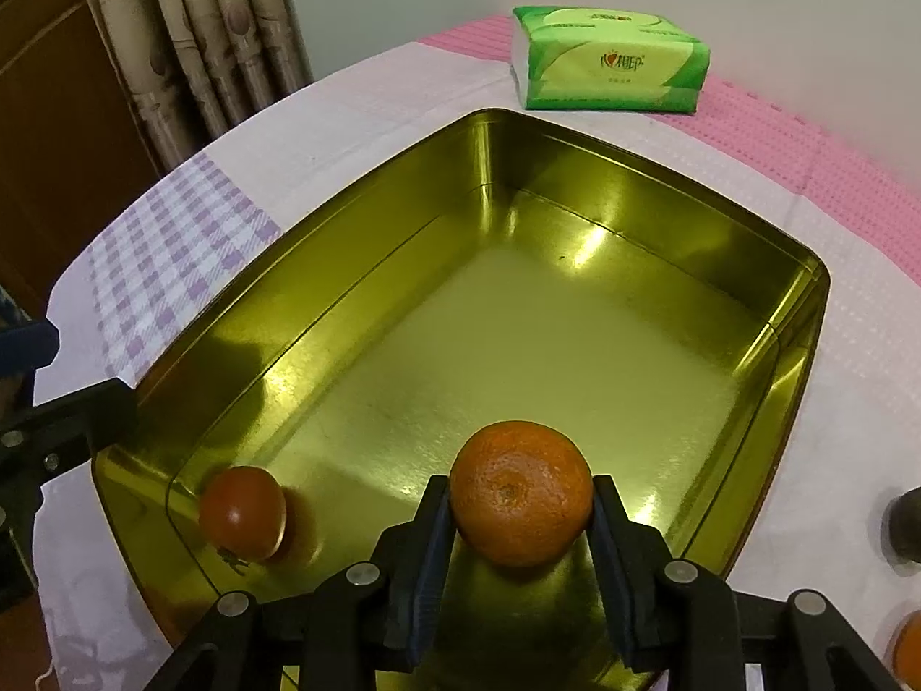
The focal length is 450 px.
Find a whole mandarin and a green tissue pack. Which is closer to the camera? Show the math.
Whole mandarin: at (520, 492), depth ≈ 9.8 cm
Green tissue pack: at (611, 59), depth ≈ 24.1 cm
Comparison: 9.8 < 24.1
Closer to the camera: whole mandarin
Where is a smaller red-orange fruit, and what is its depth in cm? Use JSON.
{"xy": [241, 510], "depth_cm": 11.7}
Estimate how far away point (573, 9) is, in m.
0.254
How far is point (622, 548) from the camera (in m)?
0.085
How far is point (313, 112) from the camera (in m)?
0.294
